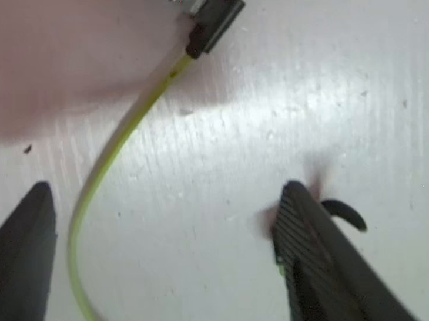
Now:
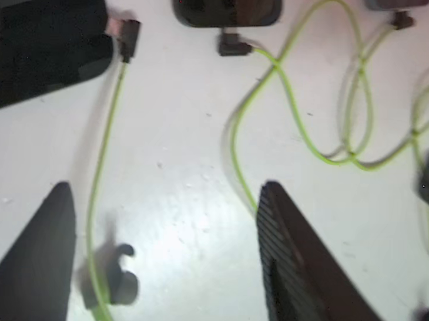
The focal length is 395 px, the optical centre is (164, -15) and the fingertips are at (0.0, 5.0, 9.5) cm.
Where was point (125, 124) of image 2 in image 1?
[361, 34]
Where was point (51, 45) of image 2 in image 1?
out of view
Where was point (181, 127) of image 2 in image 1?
out of view
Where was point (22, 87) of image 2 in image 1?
out of view
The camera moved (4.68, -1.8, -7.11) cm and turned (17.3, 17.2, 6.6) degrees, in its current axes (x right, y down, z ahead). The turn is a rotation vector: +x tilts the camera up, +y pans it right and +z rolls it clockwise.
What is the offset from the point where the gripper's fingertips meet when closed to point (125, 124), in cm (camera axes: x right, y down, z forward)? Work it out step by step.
In image 1: (361, 34)
Lens distortion: small
With the camera's turn undone = (361, 34) rotated by (-17.3, -17.2, -6.6) degrees = (248, 136)
Disparity in x = 248 - 125 = 123 px
Pixels from centre = 248 - 164 = 84 px
Depth = (focal length * move right - pixels from centre * move ahead) / disparity = (395 * 4.68 - 84 * (-7.11)) / 123 = (1848.6 - (-597.24)) / 123 = 2445.84 / 123 = 19.9 cm
Right of the camera: about -1.9 cm
Down from the camera: about 6.6 cm
Offset = (right, down, depth) - fingertips = (-1.9, 6.6, 19.9) - (0.0, 5.0, 9.5) = (-1.9, 1.6, 10.4) cm
Between the fingers? no
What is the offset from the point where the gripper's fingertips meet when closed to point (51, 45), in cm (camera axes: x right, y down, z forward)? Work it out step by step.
In image 1: out of view, so can't triangulate
Depth: about 17.6 cm
Right of the camera: about -5.0 cm
Down from the camera: about 2.5 cm
Offset = (right, down, depth) - fingertips = (-5.0, 2.5, 17.6) - (0.0, 5.0, 9.5) = (-5.0, -2.5, 8.1) cm
Between the fingers? no
